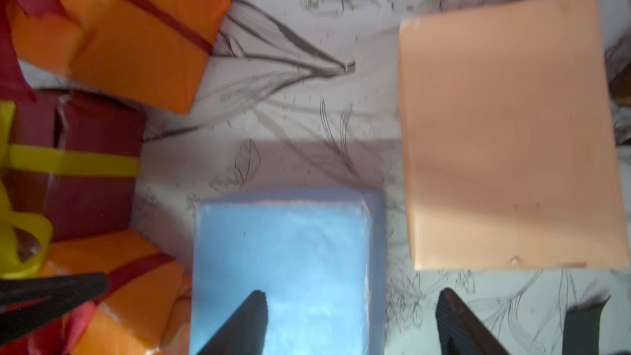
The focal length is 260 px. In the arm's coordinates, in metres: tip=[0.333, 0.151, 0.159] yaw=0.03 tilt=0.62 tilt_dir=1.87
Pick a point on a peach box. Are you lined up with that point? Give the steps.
Peach box: at (509, 135)
Spot straight below the gripper: (373, 259)
Offset right in the picture ≈ 0.089 m
Offset up in the picture ≈ 0.076 m
Picture right, in the arm's axes = (cos(yaw), sin(yaw)) = (cos(0.03), sin(0.03)) = (1.000, 0.030)
Picture up, in the arm's axes = (-sin(yaw), cos(yaw)) = (-0.030, 1.000)
Move = offset right * picture right + offset up * picture up = 0.089 * (1.000, 0.030) + 0.076 * (-0.030, 1.000) = (0.087, 0.079) m
Goal = tip + move = (0.333, 0.151) + (0.087, 0.079) = (0.420, 0.230) m
Length of the move = sqrt(0.087^2 + 0.079^2) = 0.118 m
Lined up (within 0.02 m)? 0.118 >= 0.02, so no
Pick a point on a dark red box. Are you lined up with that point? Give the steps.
Dark red box: at (88, 190)
Spot straight below the gripper: (373, 259)
Offset right in the picture ≈ -0.273 m
Offset up in the picture ≈ 0.041 m
Picture right, in the arm's axes = (cos(yaw), sin(yaw)) = (cos(0.03), sin(0.03)) = (1.000, 0.030)
Picture up, in the arm's axes = (-sin(yaw), cos(yaw)) = (-0.030, 1.000)
Move = offset right * picture right + offset up * picture up = -0.273 * (1.000, 0.030) + 0.041 * (-0.030, 1.000) = (-0.274, 0.033) m
Goal = tip + move = (0.333, 0.151) + (-0.274, 0.033) = (0.059, 0.184) m
Length of the move = sqrt((-0.274)^2 + 0.033^2) = 0.276 m
Lined up (within 0.02 m)? 0.276 >= 0.02, so no
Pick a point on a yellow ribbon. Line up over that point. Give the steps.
Yellow ribbon: at (73, 164)
Spot straight below the gripper: (373, 259)
Offset right in the picture ≈ -0.270 m
Offset up in the picture ≈ 0.062 m
Picture right, in the arm's axes = (cos(yaw), sin(yaw)) = (cos(0.03), sin(0.03)) = (1.000, 0.030)
Picture up, in the arm's axes = (-sin(yaw), cos(yaw)) = (-0.030, 1.000)
Move = offset right * picture right + offset up * picture up = -0.270 * (1.000, 0.030) + 0.062 * (-0.030, 1.000) = (-0.272, 0.054) m
Goal = tip + move = (0.333, 0.151) + (-0.272, 0.054) = (0.061, 0.205) m
Length of the move = sqrt((-0.272)^2 + 0.054^2) = 0.277 m
Lined up to begin with (within 0.02 m)? 0.277 >= 0.02, so no
